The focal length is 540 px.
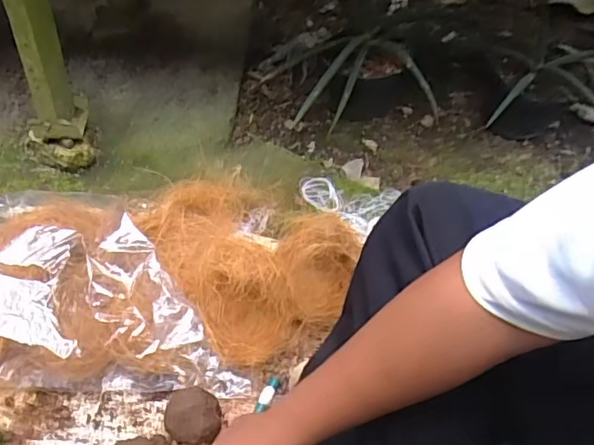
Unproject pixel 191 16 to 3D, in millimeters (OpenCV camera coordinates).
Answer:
(-259, -483, 1319)

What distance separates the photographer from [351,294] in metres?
0.627

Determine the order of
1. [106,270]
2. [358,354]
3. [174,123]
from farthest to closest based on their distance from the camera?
[174,123]
[106,270]
[358,354]

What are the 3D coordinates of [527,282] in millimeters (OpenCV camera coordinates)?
(133, 38, 349)

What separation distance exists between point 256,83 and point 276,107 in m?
0.064

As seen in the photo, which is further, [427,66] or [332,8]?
[332,8]

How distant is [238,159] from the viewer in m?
0.946

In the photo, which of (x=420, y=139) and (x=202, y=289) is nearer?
(x=202, y=289)

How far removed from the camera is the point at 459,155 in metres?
1.041

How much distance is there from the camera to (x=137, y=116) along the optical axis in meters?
1.017

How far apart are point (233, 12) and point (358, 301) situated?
3.200ft

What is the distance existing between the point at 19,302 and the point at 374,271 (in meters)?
0.426

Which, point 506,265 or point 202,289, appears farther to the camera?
point 202,289

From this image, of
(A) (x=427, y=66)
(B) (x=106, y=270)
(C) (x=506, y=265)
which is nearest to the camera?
(C) (x=506, y=265)

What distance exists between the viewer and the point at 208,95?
1.050m

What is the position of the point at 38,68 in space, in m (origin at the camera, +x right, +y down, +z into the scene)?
(-0.379, -0.225, 0.765)

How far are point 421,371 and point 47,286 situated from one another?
1.492ft

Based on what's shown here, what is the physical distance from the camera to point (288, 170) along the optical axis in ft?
3.103

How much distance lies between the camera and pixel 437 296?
40.4cm

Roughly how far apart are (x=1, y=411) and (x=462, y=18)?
125.1 cm

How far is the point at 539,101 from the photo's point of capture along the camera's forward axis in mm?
1027

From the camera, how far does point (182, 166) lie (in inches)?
36.06

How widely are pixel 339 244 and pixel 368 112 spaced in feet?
1.442
